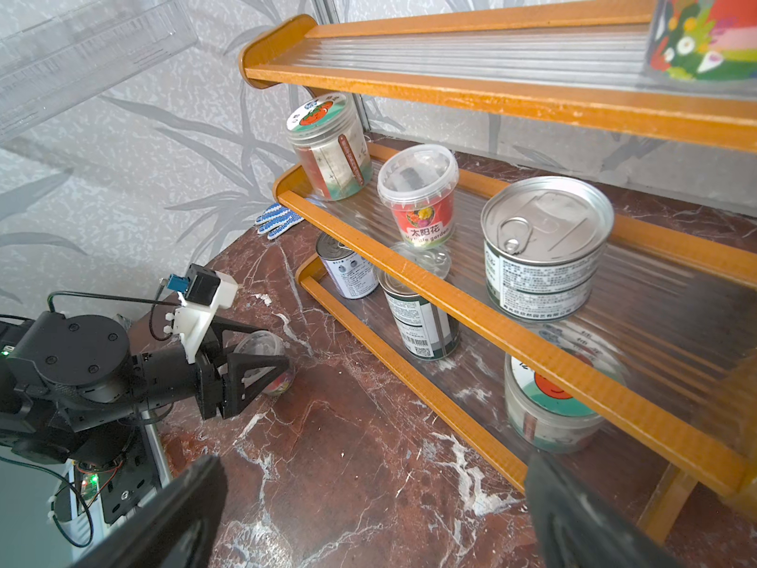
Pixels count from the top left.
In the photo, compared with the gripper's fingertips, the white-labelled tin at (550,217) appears higher.
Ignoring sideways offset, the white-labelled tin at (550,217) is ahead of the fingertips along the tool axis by 5.6 in.
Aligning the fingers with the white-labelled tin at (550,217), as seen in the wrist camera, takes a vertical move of 1.3 in up.
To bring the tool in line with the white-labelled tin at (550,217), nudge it right.
